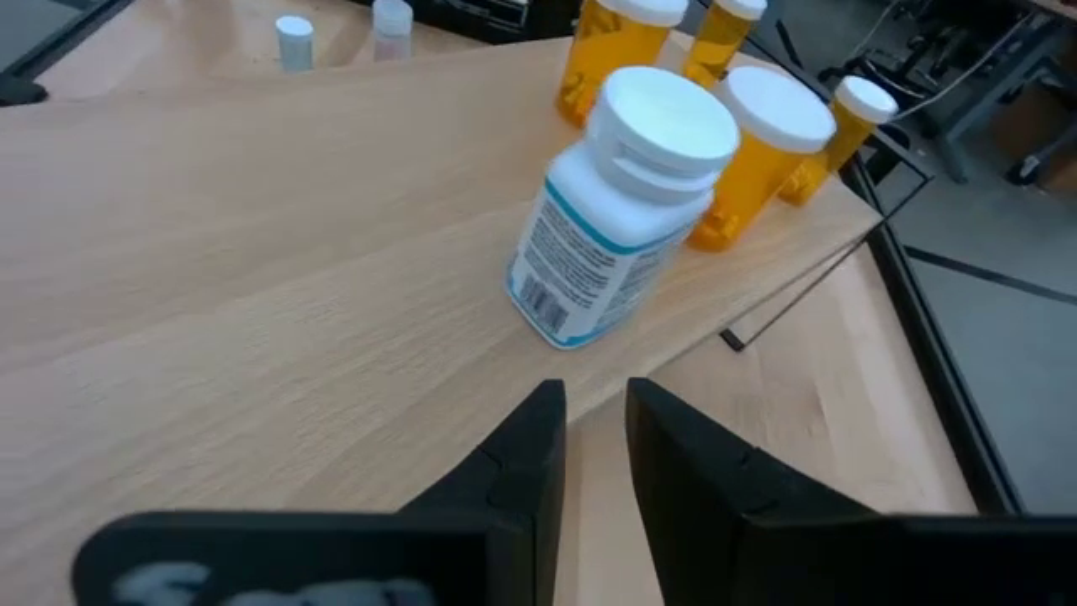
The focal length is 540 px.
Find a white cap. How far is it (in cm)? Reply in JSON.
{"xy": [776, 106], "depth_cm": 19.9}
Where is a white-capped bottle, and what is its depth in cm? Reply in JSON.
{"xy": [626, 192], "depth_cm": 14.4}
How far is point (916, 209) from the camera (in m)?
2.374
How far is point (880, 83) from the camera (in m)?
2.806
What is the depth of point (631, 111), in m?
0.136
